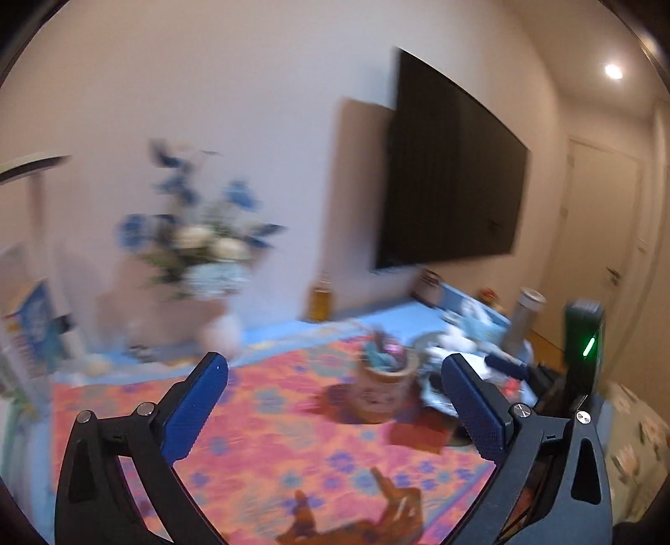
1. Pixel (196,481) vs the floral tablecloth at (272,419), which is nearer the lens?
pixel (196,481)
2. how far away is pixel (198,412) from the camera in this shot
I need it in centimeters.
7.8
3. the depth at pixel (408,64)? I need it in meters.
0.425
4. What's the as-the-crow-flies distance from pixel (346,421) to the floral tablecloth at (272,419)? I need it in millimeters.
124
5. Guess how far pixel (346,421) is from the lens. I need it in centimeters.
39.1
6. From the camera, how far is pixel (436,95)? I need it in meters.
0.496
